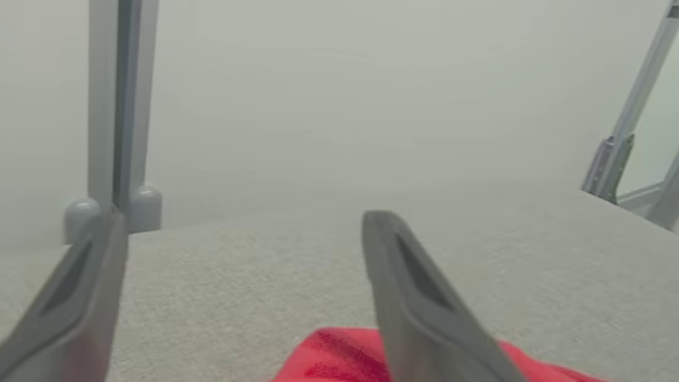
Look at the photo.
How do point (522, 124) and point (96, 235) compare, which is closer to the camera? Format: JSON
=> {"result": "point (96, 235)"}
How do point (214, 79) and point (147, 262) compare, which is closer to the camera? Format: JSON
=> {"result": "point (147, 262)"}
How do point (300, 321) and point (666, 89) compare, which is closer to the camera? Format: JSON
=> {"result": "point (300, 321)"}
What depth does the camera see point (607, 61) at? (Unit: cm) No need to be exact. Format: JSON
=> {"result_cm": 112}
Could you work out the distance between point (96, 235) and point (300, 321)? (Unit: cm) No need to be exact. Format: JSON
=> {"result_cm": 23}
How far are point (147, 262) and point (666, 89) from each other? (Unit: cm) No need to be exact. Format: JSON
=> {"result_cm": 119}
